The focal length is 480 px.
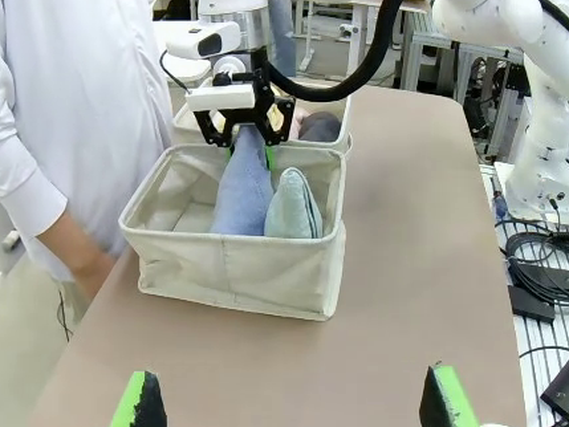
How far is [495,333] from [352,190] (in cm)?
36.9

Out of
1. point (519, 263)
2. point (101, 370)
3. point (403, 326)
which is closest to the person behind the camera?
point (101, 370)

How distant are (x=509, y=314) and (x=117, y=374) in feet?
1.790

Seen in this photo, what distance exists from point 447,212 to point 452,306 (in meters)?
0.223

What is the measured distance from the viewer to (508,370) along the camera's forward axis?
1.838 ft

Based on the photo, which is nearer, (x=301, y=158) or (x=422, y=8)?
(x=301, y=158)

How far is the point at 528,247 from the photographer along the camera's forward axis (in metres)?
0.968

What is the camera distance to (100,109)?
2.296ft

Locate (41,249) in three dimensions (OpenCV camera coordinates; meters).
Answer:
(-0.415, 0.057, 0.748)

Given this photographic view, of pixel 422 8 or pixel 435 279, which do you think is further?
pixel 422 8

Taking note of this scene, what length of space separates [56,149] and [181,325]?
332mm

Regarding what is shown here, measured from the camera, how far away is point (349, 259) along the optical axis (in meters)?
0.722

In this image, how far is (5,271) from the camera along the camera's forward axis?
1890 mm

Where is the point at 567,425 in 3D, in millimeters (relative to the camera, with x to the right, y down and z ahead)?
(448, 324, 612)

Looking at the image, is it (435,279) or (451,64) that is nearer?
(435,279)

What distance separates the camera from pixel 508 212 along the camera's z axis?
3.461 ft

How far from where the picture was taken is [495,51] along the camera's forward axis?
2.167 m

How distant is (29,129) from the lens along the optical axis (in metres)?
0.634

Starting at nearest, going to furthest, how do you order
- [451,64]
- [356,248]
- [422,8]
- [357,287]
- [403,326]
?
[403,326], [357,287], [356,248], [422,8], [451,64]

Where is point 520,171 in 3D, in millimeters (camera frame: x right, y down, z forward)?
(572, -109, 1069)

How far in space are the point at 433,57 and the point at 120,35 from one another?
3.094 m

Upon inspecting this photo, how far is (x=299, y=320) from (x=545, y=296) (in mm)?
534

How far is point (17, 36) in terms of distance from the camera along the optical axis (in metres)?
0.567
